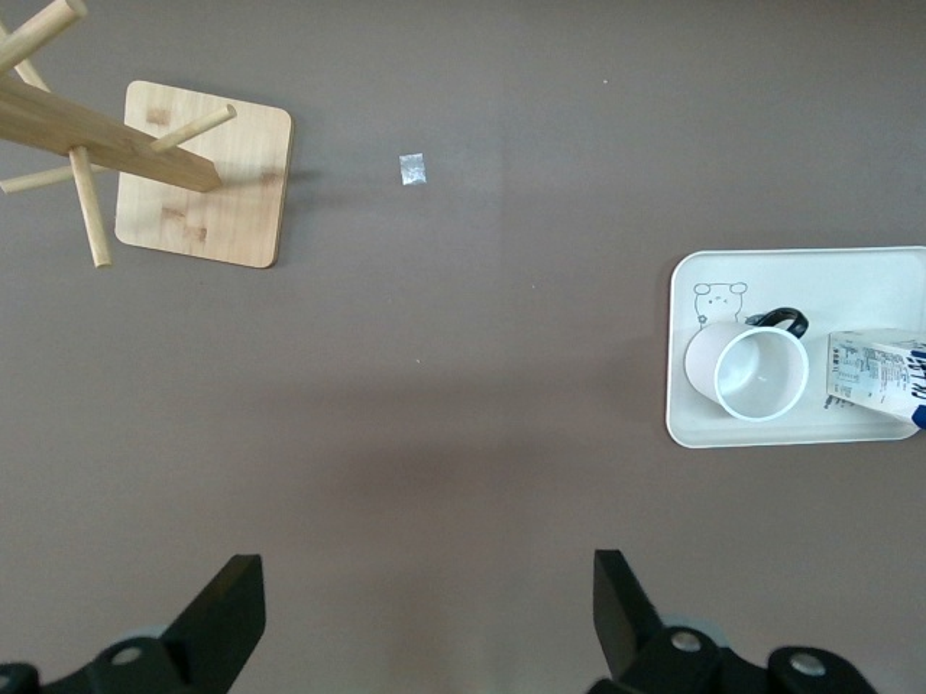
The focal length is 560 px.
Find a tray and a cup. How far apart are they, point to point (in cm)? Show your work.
Tray: at (847, 288), depth ≈ 61.4 cm
Cup: at (750, 367), depth ≈ 62.5 cm
Difference in the image plane ≈ 13.6 cm
Depth difference = 62.5 - 61.4 = 1.1 cm
Distance = √(difference in the image plane² + depth difference²) = √(13.6² + 1.1²) = 13.6 cm
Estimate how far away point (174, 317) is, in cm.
59.0
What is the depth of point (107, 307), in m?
0.586
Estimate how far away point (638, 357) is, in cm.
61.8
